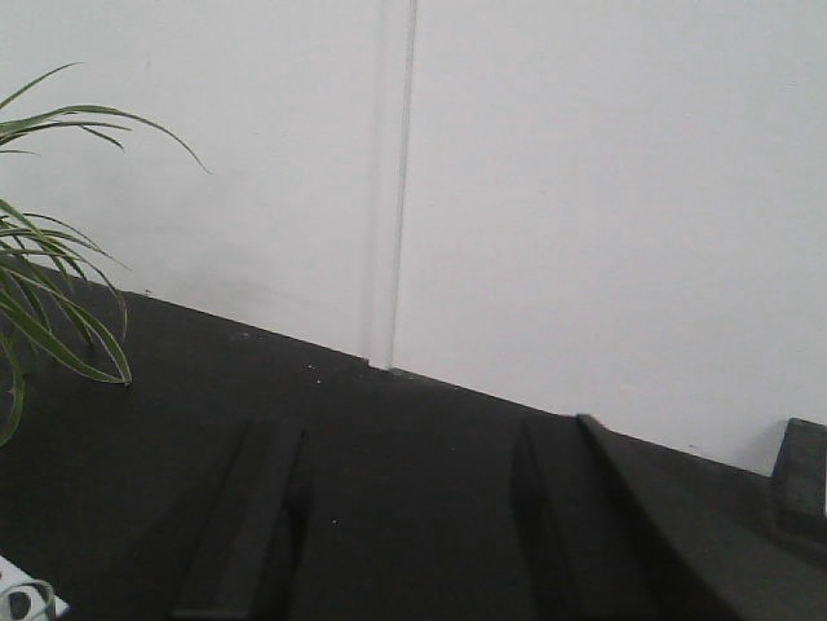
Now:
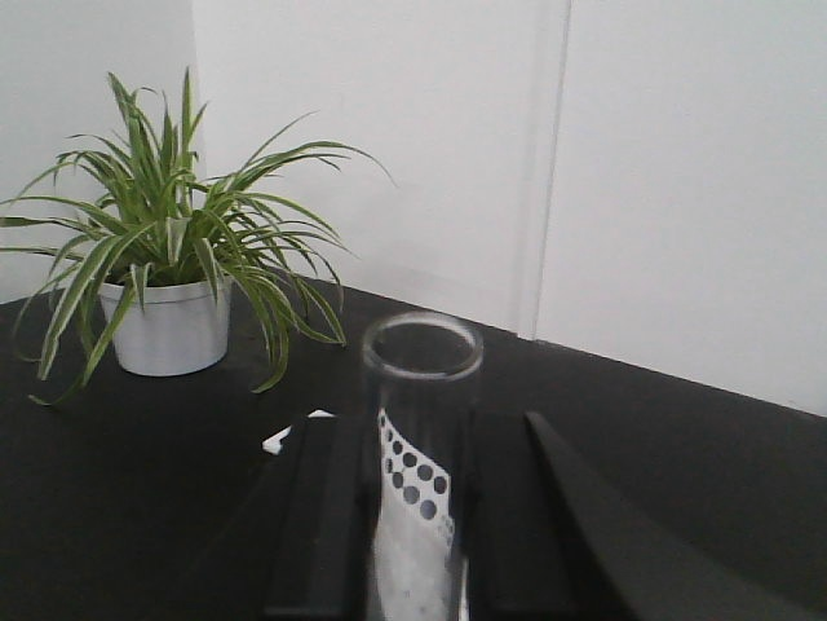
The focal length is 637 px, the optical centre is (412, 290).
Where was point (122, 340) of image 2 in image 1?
out of view
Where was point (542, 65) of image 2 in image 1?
[387, 16]
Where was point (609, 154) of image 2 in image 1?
[472, 134]
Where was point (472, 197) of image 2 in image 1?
[310, 188]
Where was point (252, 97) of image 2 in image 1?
[36, 57]
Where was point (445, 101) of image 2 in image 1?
[271, 63]
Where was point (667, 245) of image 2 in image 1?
[544, 251]
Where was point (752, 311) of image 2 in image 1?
[646, 334]
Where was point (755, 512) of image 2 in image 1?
out of view
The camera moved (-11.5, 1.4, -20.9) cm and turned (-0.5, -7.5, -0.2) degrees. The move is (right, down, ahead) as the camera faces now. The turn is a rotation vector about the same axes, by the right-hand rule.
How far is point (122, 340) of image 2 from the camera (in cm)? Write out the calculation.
Same point in image 1: out of view, so can't triangulate
Depth by eye: about 81.5 cm
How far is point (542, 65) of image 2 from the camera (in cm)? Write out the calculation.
Same point in image 1: (387, 16)
Lens distortion: small
Corrected for the turn = (387, 16) rotated by (0.5, 7.5, 0.2) degrees = (472, 8)
Disparity in x = 472 - 542 = -70 px
Pixels from centre = 472 - 412 = 60 px
Depth = (focal length * move right - pixels from centre * move ahead) / disparity = (637 * (-11.5) - 60 * (-20.9)) / (-70) = (-7325.5 - (-1254)) / (-70) = -6071.5 / (-70) = 86.7 cm
